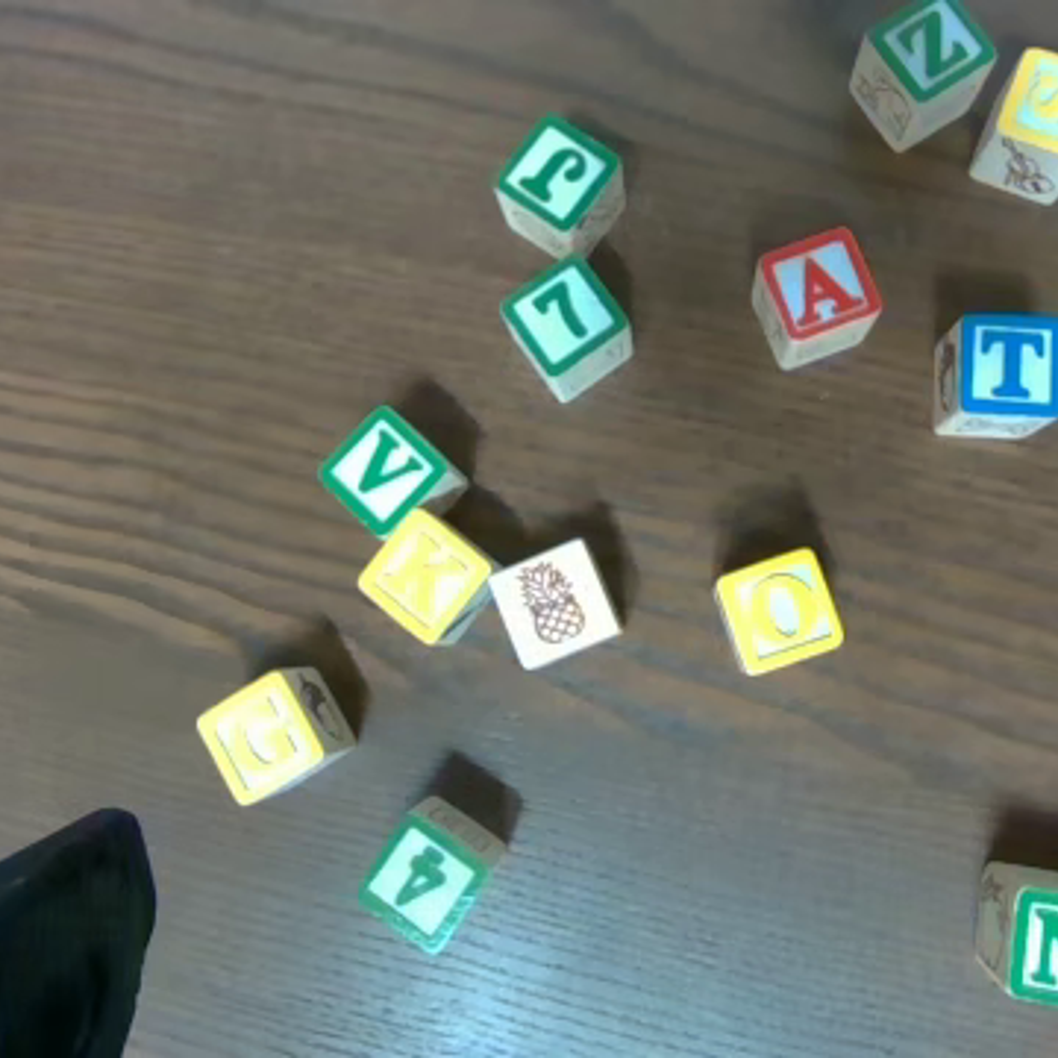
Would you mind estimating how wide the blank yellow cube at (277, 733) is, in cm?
About 3.8 cm.

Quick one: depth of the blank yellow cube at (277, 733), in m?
About 0.280 m.

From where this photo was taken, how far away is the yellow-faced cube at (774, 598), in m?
About 0.275 m.

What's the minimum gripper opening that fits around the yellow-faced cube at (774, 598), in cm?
About 3.1 cm.

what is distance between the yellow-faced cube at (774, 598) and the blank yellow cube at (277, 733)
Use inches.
About 5.9 in.

